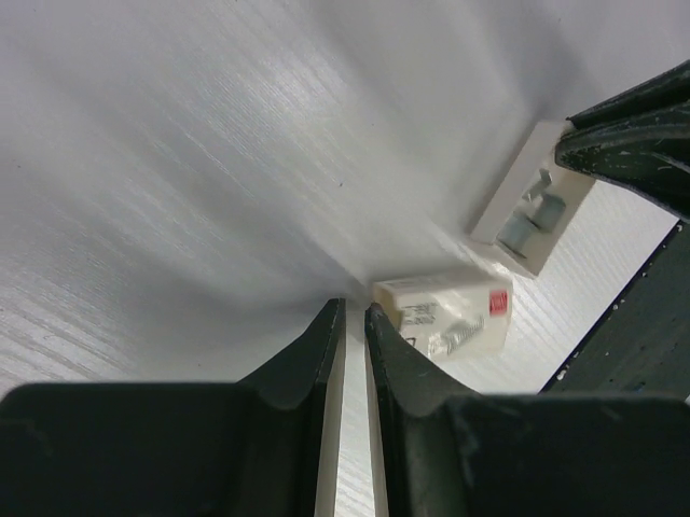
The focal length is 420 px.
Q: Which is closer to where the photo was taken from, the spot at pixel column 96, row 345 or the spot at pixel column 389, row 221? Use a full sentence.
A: Weighing the spot at pixel column 96, row 345 against the spot at pixel column 389, row 221 for camera distance, the nearer is the spot at pixel column 96, row 345.
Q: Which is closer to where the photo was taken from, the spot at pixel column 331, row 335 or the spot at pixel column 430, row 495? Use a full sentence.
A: Weighing the spot at pixel column 331, row 335 against the spot at pixel column 430, row 495 for camera distance, the nearer is the spot at pixel column 430, row 495.
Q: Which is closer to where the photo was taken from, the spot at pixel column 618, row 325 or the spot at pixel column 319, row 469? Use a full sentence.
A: Weighing the spot at pixel column 618, row 325 against the spot at pixel column 319, row 469 for camera distance, the nearer is the spot at pixel column 319, row 469.
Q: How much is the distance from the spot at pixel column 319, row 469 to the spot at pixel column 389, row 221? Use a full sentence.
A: The distance from the spot at pixel column 319, row 469 to the spot at pixel column 389, row 221 is 9.7cm.
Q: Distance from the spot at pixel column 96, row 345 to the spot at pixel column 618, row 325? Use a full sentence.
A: In the real scene, the spot at pixel column 618, row 325 and the spot at pixel column 96, row 345 are separated by 24.2cm, point to point.
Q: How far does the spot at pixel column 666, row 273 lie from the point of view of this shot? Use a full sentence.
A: The range from the camera to the spot at pixel column 666, row 273 is 22.8cm.
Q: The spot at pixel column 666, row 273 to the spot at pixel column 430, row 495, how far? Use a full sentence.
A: Measured point to point, the spot at pixel column 666, row 273 and the spot at pixel column 430, row 495 are 24.8cm apart.
